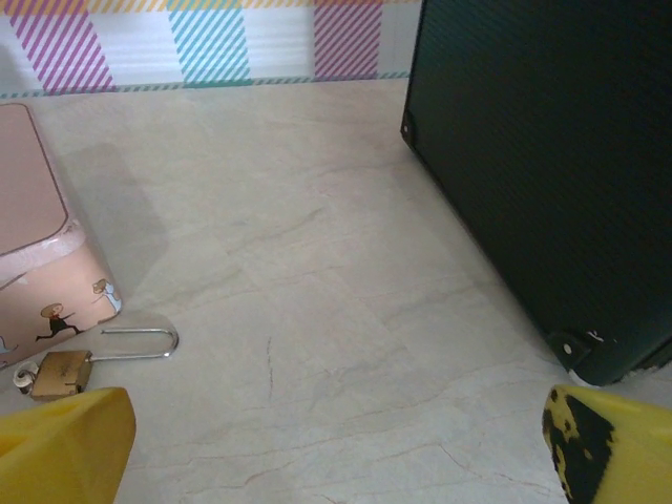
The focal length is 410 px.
**In terms of distance to the camera, which is greater: the point at x=612, y=330 or the point at x=196, y=271?
[a] the point at x=612, y=330
[b] the point at x=196, y=271**
b

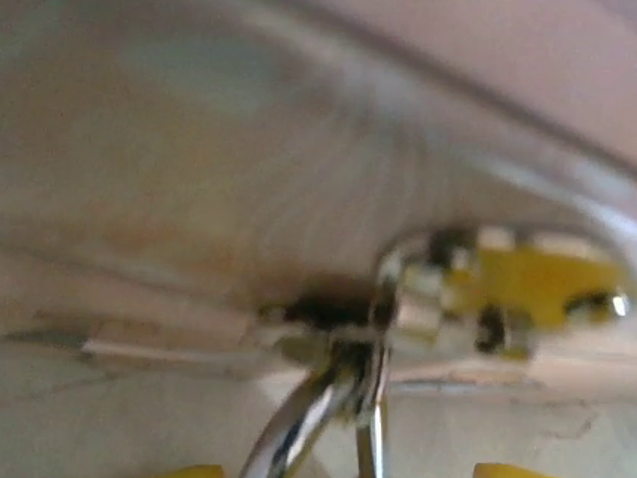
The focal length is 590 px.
**In terms of distance to the camera, which is greater: the point at x=491, y=450 or the point at x=179, y=395?
[a] the point at x=179, y=395
[b] the point at x=491, y=450**
b

